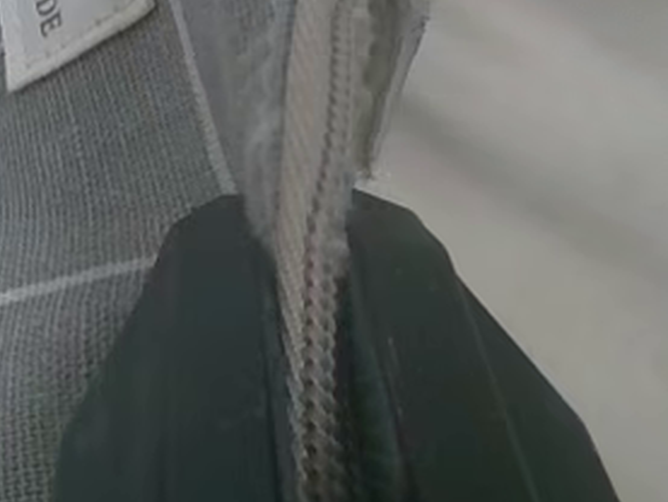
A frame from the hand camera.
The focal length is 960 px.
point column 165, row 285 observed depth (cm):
7.1
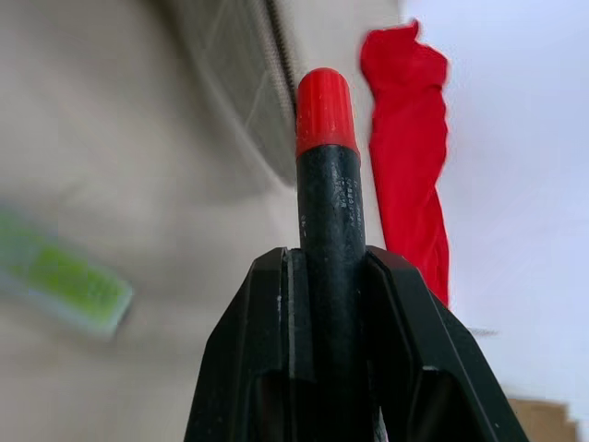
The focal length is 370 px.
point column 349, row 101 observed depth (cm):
11.3
